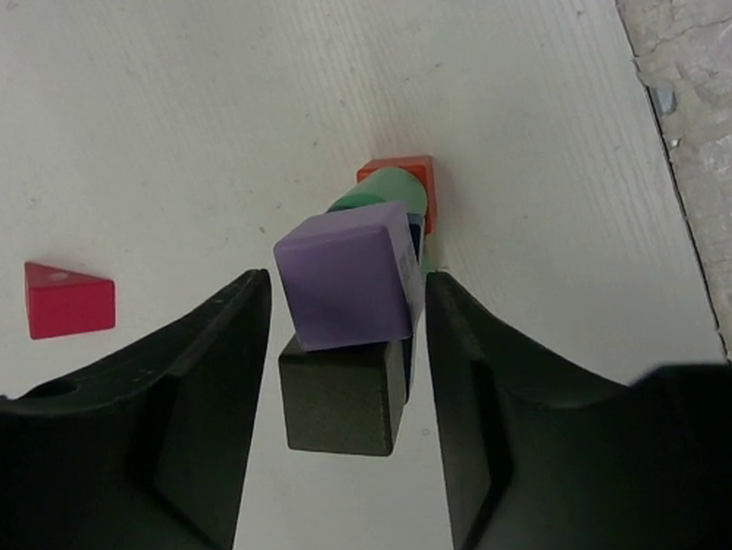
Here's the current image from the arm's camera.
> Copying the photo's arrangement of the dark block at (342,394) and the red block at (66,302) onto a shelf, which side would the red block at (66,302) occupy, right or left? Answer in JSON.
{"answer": "left"}
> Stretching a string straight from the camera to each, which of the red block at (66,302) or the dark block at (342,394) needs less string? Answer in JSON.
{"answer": "the dark block"}
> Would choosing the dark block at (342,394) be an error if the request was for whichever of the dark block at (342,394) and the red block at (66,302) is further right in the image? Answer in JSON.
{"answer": "no"}
